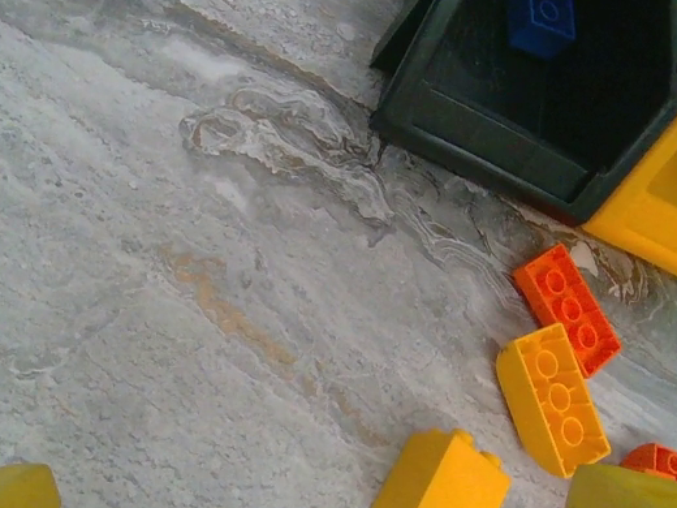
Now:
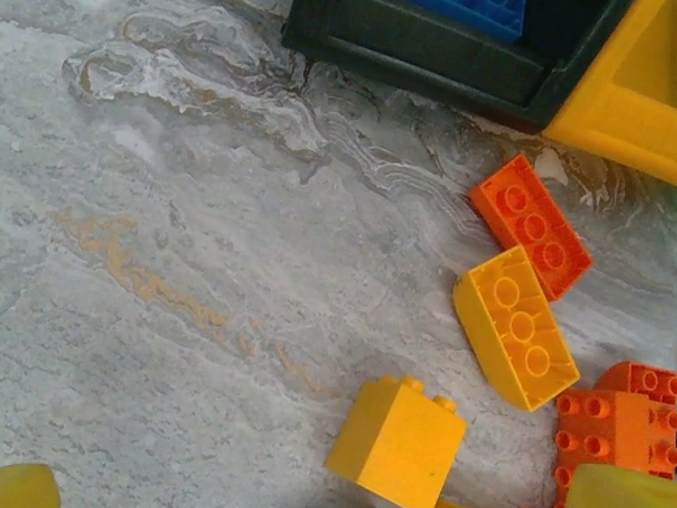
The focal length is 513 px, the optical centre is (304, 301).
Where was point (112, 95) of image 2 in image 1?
[217, 152]
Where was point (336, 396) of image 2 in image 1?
[385, 444]
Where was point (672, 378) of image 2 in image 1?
out of view
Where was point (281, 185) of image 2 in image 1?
[352, 246]
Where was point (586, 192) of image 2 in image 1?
[614, 284]
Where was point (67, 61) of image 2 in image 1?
[183, 120]
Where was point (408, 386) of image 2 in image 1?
[460, 437]
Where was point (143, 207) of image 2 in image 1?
[233, 250]
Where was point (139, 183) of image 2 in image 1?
[232, 228]
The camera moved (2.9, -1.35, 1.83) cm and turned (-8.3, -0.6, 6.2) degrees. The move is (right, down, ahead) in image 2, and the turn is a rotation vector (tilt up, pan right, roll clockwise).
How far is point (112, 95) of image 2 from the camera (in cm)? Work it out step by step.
Match in image 1: (217, 152)
Lens distortion: small
Without the rotation = (217, 152) rotated by (8.3, 0.6, -6.2) degrees = (197, 79)
Parallax in x = 197 - 112 = 85 px
Pixels from centre = 197 - 304 = -107 px
Depth = (focal length · move right - pixels from centre · move ahead) / parallax = (513 · 2.9 - (-107) · 1.83) / 85 = (1487.7 - (-195.81)) / 85 = 1683.51 / 85 = 19.8 cm
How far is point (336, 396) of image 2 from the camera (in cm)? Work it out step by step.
Match in image 1: (385, 444)
Lens distortion: small
Without the rotation = (385, 444) rotated by (8.3, 0.6, -6.2) degrees = (399, 357)
Parallax in x = 399 - 336 = 63 px
Pixels from centre = 399 - 304 = 95 px
Depth = (focal length · move right - pixels from centre · move ahead) / parallax = (513 · 2.9 - 95 · 1.83) / 63 = (1487.7 - 173.85) / 63 = 1313.85 / 63 = 20.9 cm
